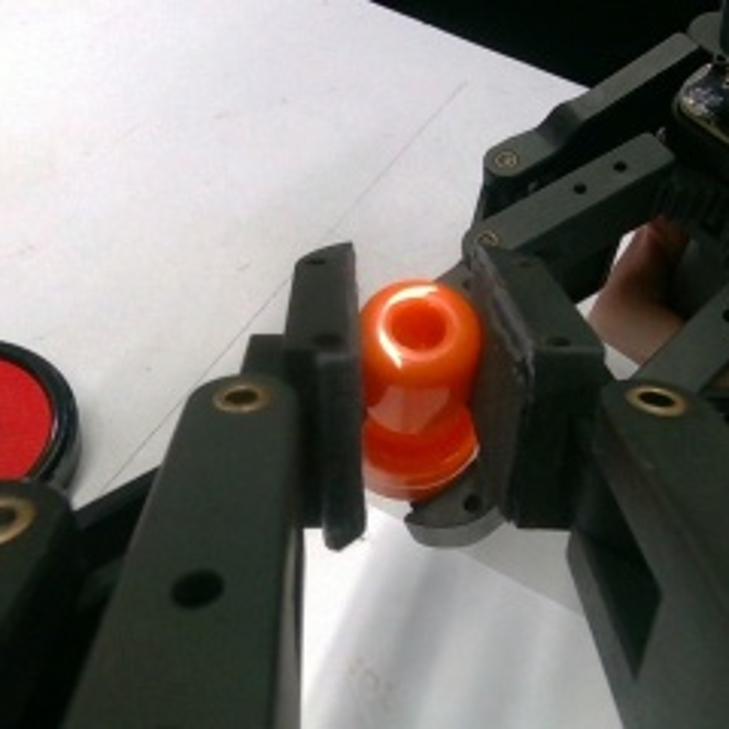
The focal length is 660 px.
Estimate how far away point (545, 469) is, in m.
0.083
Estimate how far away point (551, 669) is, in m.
0.185
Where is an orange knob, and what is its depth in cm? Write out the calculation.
Position in the image: (417, 317)
Edges: (420, 280), (420, 499)
Apparent size = 499 - 280 = 219 px
True size: about 3.6 cm
Depth = focal length * true size / apparent size = 660 * 3.6 / 219 = 10.8 cm
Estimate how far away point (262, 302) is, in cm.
25.3
